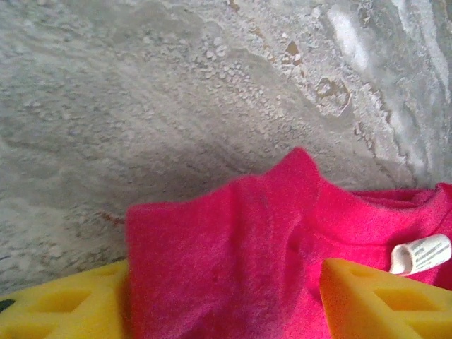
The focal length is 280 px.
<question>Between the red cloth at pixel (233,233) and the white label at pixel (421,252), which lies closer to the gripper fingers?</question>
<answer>Of the red cloth at pixel (233,233) and the white label at pixel (421,252), the manipulator's fingertips sit nearer to the red cloth.</answer>
